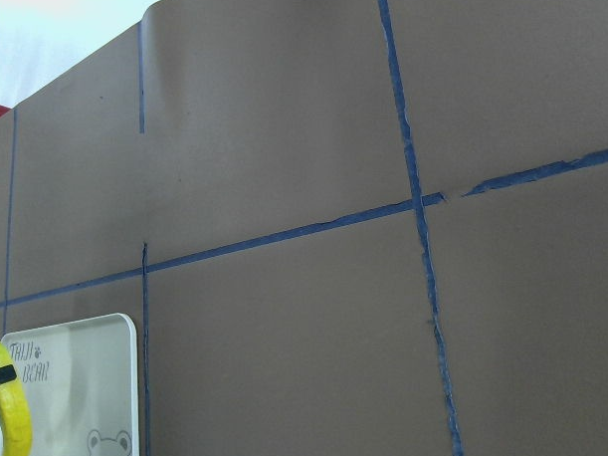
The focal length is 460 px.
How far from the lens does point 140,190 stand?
675 mm

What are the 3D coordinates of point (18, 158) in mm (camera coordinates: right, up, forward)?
(-563, 137, 911)

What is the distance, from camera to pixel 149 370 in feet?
2.008

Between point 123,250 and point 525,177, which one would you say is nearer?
point 525,177

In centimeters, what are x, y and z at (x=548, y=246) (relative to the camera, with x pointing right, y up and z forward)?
(19.6, -1.5, 36.6)

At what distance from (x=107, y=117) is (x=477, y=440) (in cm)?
69.0

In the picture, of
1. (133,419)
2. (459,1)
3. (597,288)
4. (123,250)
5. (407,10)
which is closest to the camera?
(597,288)

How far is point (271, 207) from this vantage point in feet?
1.745

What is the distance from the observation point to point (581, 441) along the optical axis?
0.337m

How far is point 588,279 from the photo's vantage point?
0.348m

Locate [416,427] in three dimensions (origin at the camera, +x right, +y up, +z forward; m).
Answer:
(0.099, -0.176, 0.406)

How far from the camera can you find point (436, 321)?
1.341 ft

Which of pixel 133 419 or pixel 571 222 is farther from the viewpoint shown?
pixel 133 419

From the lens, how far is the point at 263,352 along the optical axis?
51.2cm

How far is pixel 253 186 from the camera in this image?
55.2 centimetres

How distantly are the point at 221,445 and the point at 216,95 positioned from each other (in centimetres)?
43.3

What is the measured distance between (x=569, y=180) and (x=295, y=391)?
0.326 metres

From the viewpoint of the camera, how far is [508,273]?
0.380m

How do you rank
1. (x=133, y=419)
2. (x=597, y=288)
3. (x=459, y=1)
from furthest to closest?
(x=133, y=419), (x=459, y=1), (x=597, y=288)

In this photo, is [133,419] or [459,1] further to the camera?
[133,419]

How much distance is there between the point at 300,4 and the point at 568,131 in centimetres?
34.1

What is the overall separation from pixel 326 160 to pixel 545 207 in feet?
0.721

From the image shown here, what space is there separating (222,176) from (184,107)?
0.136 m
